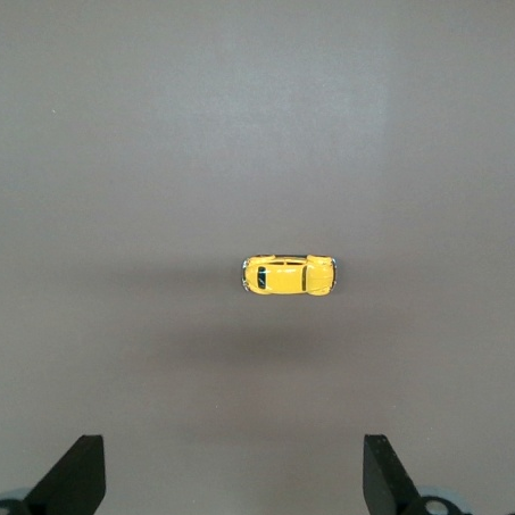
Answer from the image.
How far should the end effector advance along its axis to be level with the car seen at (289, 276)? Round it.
35 centimeters more.
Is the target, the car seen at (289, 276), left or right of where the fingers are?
Right, as far as I can tell.
